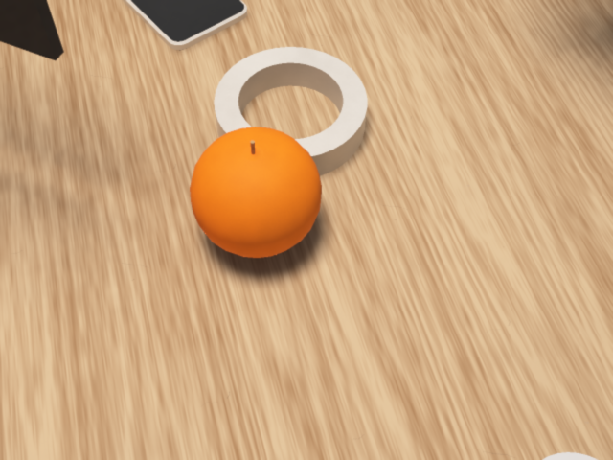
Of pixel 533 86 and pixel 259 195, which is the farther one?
pixel 533 86

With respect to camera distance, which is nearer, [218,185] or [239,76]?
[218,185]

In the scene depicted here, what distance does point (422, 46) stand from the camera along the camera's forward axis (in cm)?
61.9

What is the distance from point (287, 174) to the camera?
452 mm

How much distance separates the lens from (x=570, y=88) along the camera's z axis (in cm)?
59.4

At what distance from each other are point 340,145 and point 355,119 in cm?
2.7

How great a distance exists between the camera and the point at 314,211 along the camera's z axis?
1.544 feet

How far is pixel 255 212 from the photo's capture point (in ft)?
1.464

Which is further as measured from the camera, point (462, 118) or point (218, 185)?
point (462, 118)

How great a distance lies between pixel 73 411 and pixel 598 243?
351mm

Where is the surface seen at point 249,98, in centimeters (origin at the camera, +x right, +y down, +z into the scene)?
(-4.3, -10.0, 57.9)

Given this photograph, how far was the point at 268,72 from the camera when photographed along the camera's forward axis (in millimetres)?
575

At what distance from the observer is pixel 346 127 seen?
0.537 m

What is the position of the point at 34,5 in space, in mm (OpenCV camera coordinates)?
(-138, -114, 388)

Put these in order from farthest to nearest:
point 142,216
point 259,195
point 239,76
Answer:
1. point 239,76
2. point 142,216
3. point 259,195

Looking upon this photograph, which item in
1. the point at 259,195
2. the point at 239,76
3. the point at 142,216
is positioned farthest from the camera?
the point at 239,76

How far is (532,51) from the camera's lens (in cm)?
61.7

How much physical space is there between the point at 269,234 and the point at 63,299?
0.141m

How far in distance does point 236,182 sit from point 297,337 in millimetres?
103

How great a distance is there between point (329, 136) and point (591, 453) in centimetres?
26.0

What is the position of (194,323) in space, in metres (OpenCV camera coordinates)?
(-0.070, 0.058, 0.475)

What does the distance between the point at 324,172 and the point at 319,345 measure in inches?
5.27

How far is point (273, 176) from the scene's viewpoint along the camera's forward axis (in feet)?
1.471
